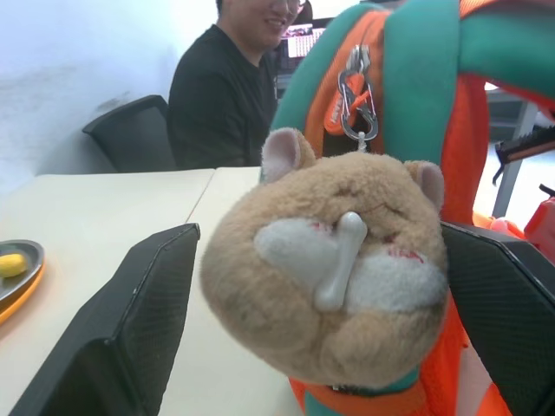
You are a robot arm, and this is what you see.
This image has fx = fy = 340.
### Which is farther out, the toy seen at (334, 261) or the person seen at (221, 96)?
The person.

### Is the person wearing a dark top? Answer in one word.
Yes

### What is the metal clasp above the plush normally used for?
It is used to clip things together or hang them from something.

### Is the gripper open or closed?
Open, around the plush

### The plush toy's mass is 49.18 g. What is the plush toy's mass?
The plush toy's mass is 49.18 g.

